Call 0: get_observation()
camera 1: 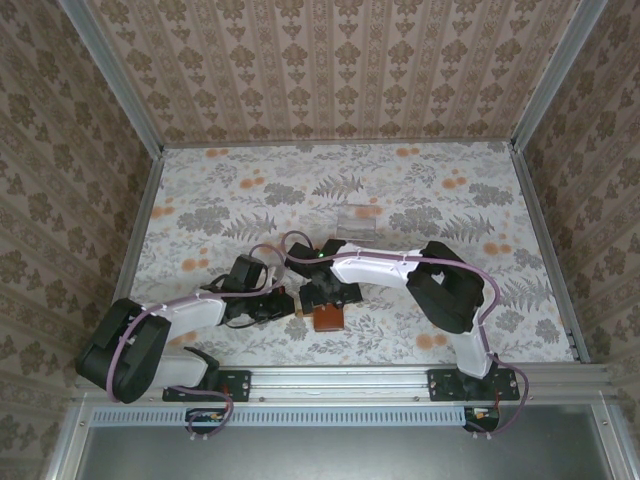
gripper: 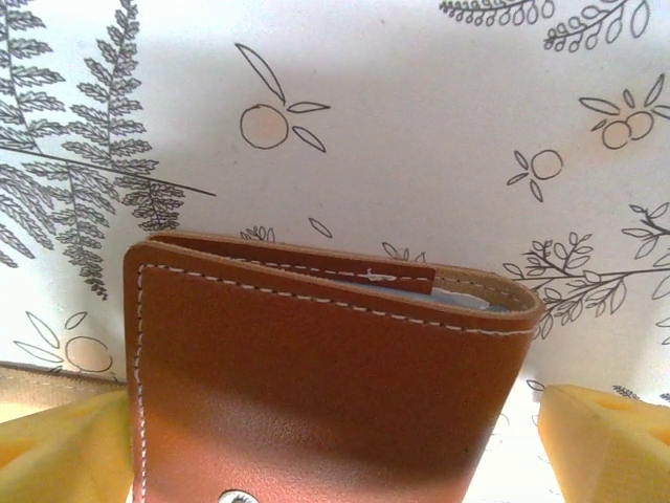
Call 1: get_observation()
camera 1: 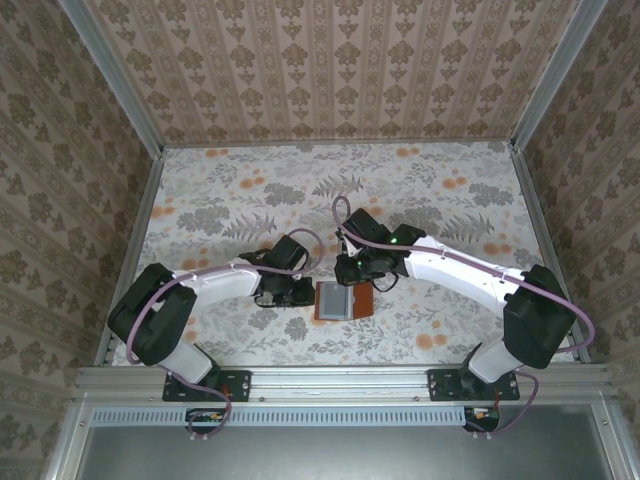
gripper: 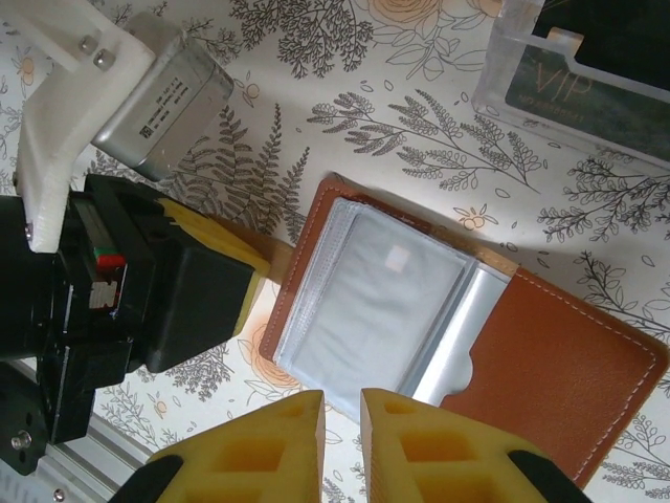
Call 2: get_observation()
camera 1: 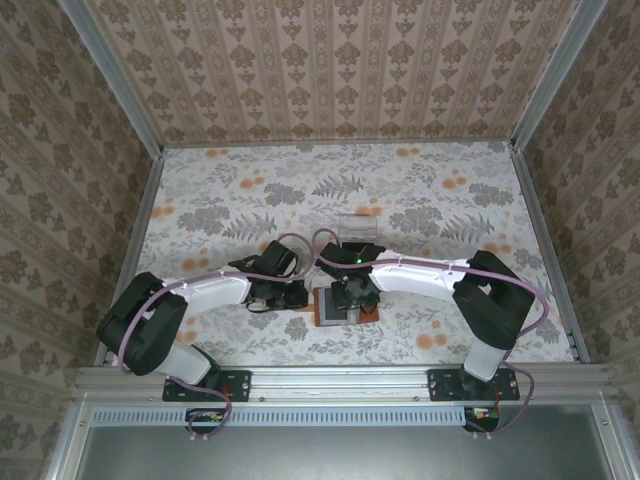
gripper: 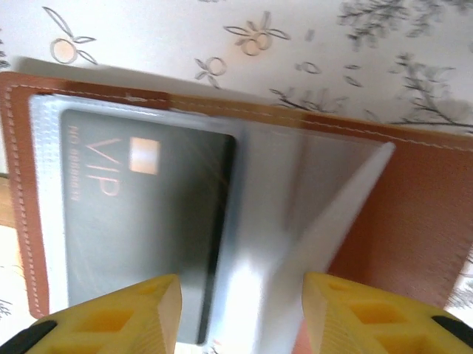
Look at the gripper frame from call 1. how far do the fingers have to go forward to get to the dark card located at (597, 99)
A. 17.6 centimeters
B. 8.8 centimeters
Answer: B.
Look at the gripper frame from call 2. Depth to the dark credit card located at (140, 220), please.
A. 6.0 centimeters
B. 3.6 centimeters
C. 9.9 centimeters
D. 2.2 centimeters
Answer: C.
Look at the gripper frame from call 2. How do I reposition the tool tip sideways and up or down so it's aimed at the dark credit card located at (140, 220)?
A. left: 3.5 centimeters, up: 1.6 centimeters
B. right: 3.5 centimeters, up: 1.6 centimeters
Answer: A.
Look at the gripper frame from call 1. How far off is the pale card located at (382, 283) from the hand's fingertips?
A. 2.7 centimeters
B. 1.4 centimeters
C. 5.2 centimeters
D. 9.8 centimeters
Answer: D.
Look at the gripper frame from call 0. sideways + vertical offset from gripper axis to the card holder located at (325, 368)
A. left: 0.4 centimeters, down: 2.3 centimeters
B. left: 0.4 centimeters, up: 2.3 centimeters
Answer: B.
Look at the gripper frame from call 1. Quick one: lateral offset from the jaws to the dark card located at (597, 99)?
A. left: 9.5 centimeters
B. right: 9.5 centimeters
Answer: B.
